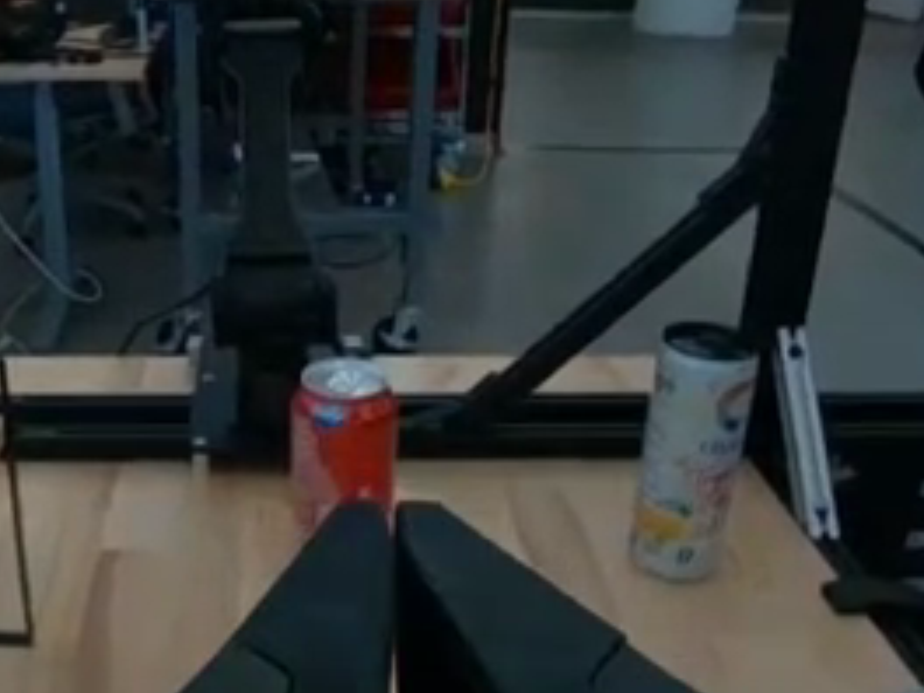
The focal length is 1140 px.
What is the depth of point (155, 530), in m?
0.76
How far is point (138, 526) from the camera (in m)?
0.77
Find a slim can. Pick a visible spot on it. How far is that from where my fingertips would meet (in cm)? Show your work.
Where the fingertips would meet: pixel (413, 567), depth ≈ 11.0 cm
Slim can: pixel (708, 362), depth ≈ 65.3 cm
Ahead = object depth − fingertip depth = 65.3 − 11.0 = 54.3 cm
Right of the fingertips ≈ 22.1 cm
Down from the fingertips ≈ -2.3 cm
Total distance = √(ahead² + right² + down²) = √(54.3² + 22.1² + (-2.3)²) = 58.7 cm
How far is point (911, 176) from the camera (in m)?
4.64
